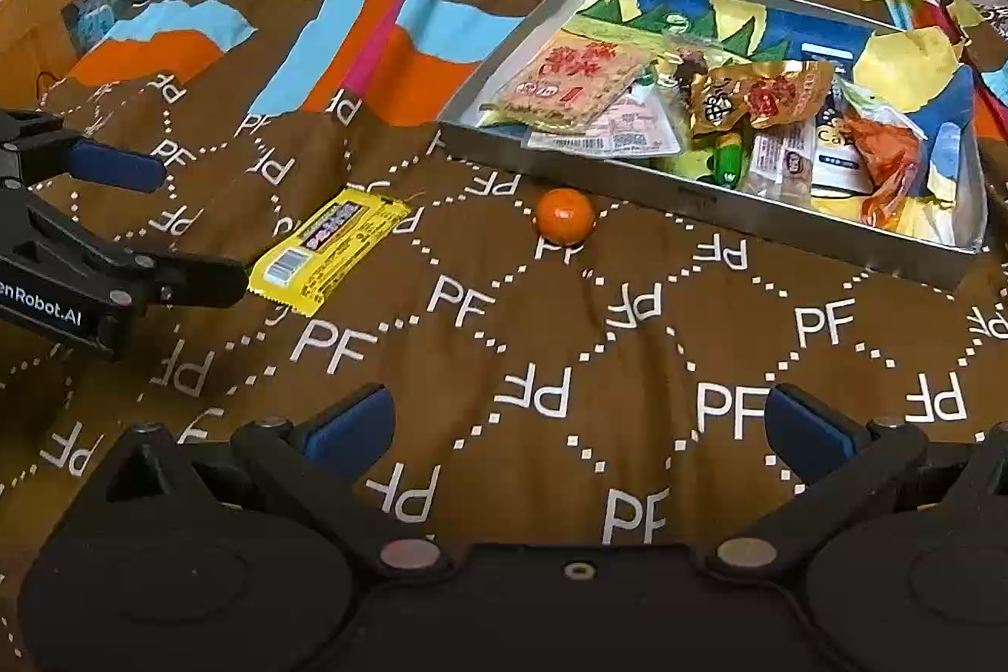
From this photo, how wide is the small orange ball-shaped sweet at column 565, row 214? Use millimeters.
34 mm.

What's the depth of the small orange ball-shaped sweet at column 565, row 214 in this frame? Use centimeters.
32.3 cm.

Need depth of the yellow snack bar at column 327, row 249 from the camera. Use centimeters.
29.9 cm.

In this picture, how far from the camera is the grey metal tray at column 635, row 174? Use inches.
12.9 in.

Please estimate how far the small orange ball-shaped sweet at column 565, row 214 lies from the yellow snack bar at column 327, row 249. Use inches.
5.3 in.

